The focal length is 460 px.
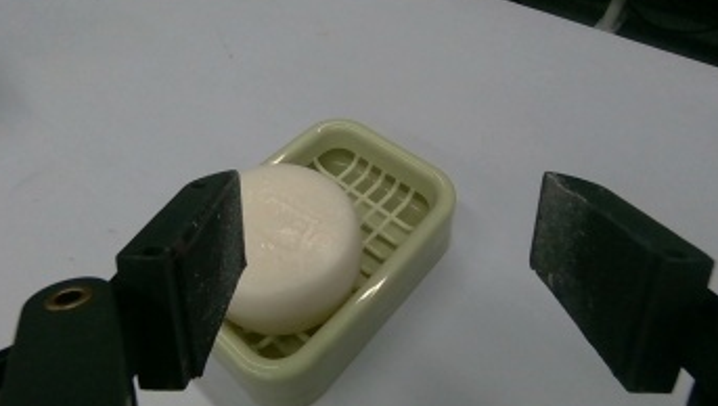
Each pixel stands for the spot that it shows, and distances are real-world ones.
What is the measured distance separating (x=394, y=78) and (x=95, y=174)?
0.634ft

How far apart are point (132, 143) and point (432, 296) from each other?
0.648ft

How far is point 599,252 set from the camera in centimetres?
8.2

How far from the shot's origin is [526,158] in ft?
0.850

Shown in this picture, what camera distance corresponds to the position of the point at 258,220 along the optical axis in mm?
172

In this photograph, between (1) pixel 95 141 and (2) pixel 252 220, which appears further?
(1) pixel 95 141

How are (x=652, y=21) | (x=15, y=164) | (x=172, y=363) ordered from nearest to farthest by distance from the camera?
(x=172, y=363) → (x=15, y=164) → (x=652, y=21)

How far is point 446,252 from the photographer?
0.733 ft

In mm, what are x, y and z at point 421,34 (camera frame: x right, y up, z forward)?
(47, 125, 334)

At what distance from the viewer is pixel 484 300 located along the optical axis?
0.208 metres

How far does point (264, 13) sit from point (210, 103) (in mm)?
109

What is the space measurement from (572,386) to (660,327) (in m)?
0.133

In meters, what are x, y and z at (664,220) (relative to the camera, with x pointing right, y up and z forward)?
(0.155, -0.009, 0.232)

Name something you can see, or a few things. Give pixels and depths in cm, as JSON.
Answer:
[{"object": "soap", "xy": [300, 243], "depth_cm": 16.6}]

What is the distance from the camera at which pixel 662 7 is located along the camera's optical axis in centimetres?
152.1

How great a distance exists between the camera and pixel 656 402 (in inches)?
7.18

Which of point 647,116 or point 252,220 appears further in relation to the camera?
point 647,116

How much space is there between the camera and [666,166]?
0.254 metres
